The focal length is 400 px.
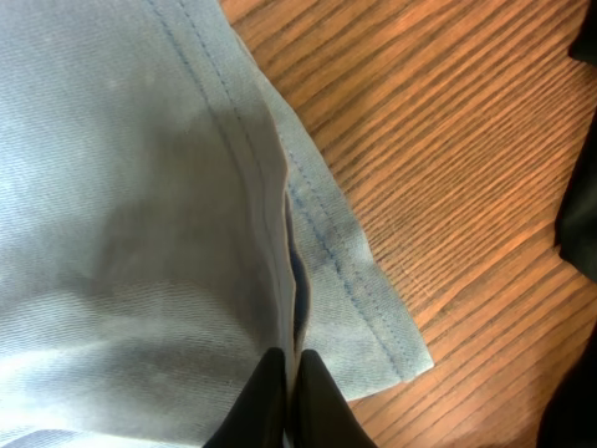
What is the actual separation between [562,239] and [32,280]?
0.664ft

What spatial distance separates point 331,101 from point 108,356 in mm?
114

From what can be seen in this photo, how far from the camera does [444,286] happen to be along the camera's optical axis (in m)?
0.17

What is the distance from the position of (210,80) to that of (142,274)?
66mm

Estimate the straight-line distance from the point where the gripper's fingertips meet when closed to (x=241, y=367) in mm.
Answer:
51

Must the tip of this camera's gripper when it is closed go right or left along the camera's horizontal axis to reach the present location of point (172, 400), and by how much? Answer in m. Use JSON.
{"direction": "left", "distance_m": 0.042}

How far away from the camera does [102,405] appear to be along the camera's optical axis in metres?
0.14

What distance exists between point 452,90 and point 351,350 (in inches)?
3.97

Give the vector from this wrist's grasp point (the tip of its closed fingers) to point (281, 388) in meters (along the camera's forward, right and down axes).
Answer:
(-0.021, -0.001, -0.004)

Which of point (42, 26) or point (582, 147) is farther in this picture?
point (582, 147)

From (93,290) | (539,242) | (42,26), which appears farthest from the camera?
(539,242)

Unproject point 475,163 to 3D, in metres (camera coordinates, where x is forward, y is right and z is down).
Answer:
(0.156, 0.068, -0.023)

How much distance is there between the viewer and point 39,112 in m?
0.12

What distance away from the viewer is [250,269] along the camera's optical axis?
0.14 metres

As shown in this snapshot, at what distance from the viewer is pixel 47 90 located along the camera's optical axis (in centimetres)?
11.4

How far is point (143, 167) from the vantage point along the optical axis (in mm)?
125

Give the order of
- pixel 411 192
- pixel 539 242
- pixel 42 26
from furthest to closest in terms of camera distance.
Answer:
pixel 539 242 > pixel 411 192 > pixel 42 26

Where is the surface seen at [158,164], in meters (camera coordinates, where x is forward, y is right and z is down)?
(0.126, -0.044, -0.019)

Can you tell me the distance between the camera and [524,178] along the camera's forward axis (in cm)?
16.3

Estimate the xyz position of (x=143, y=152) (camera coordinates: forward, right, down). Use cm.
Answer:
(12.4, -4.8, -2.2)

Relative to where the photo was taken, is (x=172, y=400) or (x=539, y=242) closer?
(x=172, y=400)

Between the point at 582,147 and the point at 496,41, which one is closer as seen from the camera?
the point at 496,41

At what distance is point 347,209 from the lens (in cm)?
13.8

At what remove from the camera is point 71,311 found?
12.7 cm

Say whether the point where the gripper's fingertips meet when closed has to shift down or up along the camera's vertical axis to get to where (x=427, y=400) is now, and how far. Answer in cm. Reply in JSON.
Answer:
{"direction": "down", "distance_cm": 5.0}
